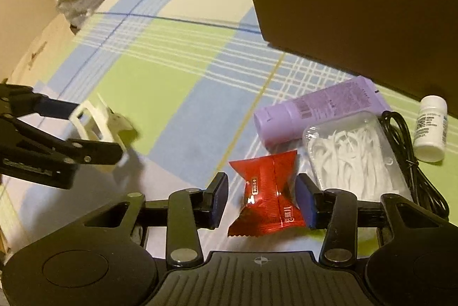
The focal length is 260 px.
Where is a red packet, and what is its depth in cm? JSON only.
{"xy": [267, 195], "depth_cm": 13.2}
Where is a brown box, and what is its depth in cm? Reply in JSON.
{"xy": [385, 20], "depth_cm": 15.9}
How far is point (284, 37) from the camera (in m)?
0.241
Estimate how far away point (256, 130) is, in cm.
19.8
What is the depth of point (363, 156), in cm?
16.3
